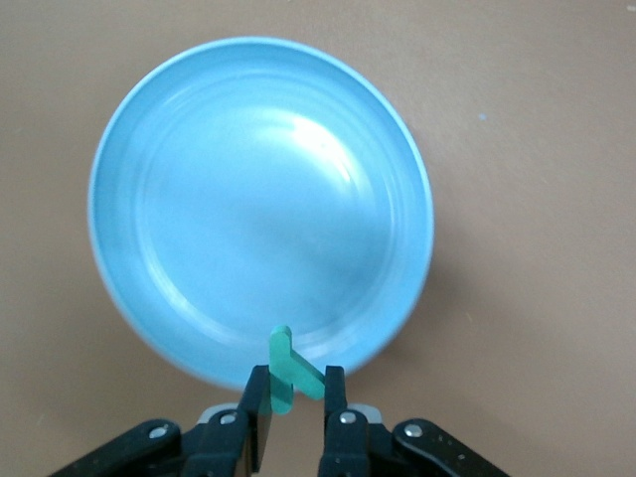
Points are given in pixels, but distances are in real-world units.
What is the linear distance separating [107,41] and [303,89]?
126 millimetres

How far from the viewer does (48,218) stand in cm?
25.7

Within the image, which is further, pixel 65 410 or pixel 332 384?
pixel 65 410

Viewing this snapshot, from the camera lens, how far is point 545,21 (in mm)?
196

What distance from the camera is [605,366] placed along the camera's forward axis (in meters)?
0.224

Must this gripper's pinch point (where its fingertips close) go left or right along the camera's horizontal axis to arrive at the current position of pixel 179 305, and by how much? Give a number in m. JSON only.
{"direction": "left", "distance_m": 0.079}

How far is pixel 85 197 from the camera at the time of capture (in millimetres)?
250

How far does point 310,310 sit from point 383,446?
0.127 m

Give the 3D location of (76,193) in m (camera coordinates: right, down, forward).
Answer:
(-0.161, -0.032, 0.250)

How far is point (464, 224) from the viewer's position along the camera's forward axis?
0.220m

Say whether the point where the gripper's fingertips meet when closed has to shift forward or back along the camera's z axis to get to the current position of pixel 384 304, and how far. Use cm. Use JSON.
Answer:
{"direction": "forward", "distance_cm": 5.5}

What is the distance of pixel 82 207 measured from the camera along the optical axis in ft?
0.826

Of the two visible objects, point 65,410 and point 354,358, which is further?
point 65,410

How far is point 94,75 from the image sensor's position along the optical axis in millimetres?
234

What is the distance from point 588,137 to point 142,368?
0.311m

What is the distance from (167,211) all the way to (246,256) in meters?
0.056

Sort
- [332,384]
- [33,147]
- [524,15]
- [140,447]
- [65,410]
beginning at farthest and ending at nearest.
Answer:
[65,410] > [33,147] > [524,15] > [332,384] > [140,447]

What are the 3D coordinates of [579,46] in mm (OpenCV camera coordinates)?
(133, -101, 196)

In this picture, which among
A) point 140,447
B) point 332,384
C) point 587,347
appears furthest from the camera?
point 587,347

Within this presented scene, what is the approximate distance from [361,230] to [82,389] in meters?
0.235

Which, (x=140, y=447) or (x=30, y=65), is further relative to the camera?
(x=30, y=65)

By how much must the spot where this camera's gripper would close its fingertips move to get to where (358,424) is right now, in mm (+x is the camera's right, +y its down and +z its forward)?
(21, -8, -50)

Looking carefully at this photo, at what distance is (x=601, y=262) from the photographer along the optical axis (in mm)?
214

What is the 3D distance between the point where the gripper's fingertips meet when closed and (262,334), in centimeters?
8.2

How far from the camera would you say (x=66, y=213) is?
25.4cm

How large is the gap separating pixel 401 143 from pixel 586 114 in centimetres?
10.0

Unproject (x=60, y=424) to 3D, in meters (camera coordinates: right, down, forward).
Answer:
(-0.197, 0.137, 0.288)
